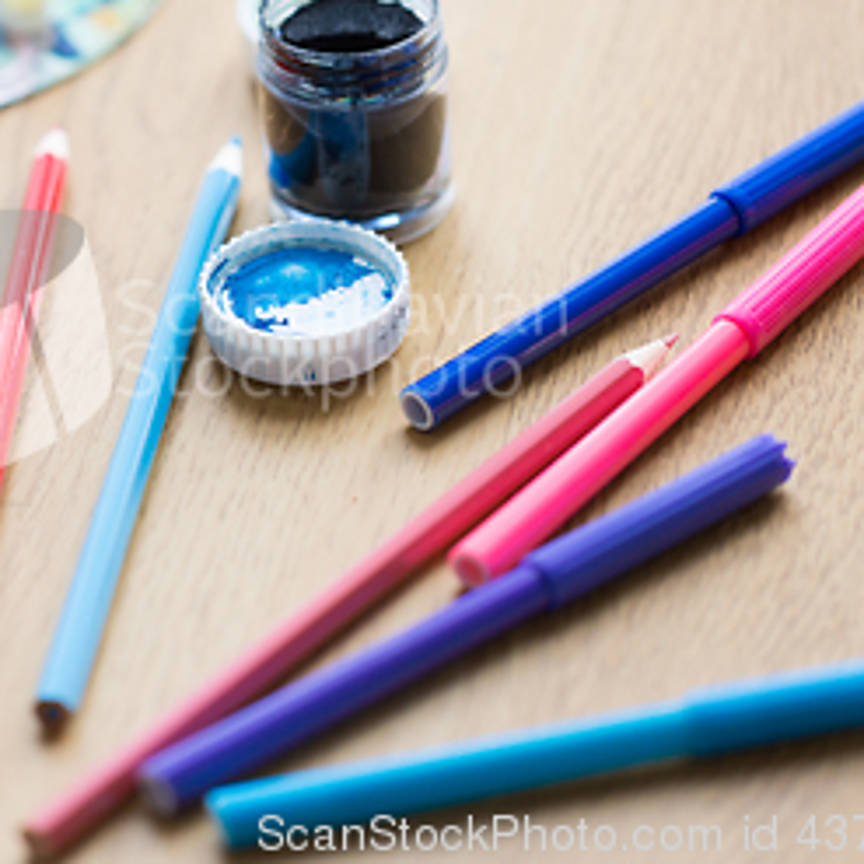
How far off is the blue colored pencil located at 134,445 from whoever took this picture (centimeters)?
51.2 cm.
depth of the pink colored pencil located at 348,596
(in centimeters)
48.1 cm.
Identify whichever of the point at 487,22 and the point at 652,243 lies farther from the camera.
It would be the point at 487,22.
